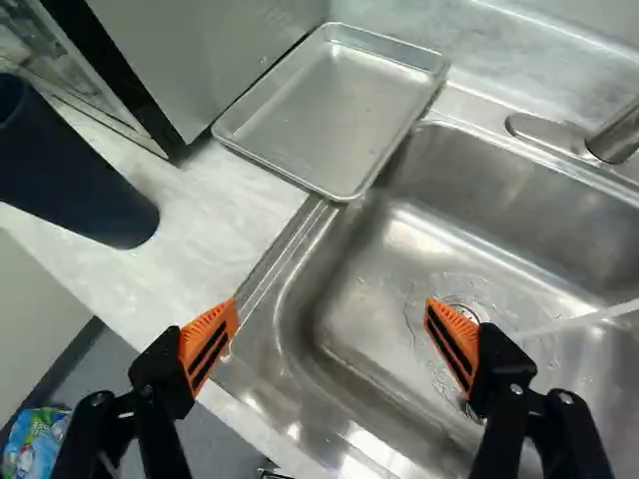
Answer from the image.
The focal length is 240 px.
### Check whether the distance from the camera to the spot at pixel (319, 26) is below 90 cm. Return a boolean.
true

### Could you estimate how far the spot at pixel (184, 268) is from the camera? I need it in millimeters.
279 mm

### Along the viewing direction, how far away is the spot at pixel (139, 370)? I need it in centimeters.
10 cm

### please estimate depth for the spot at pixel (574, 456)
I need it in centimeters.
8 cm

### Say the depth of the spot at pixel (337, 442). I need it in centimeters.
22 cm

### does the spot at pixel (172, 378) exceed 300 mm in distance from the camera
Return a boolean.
false

